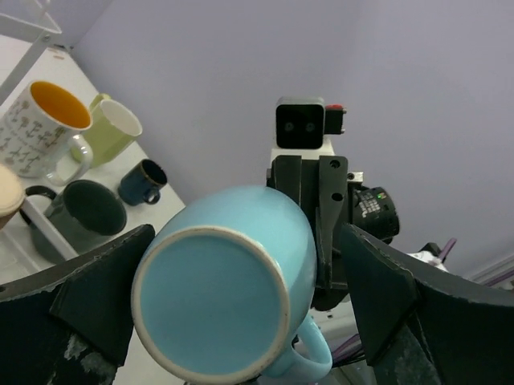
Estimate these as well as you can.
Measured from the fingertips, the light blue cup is 2.1 inches away.
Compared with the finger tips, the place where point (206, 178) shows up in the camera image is higher.
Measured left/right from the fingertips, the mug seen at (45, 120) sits 10.6 inches to the left.
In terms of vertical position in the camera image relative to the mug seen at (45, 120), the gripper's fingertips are further down.
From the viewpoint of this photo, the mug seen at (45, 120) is 15.7 inches away.
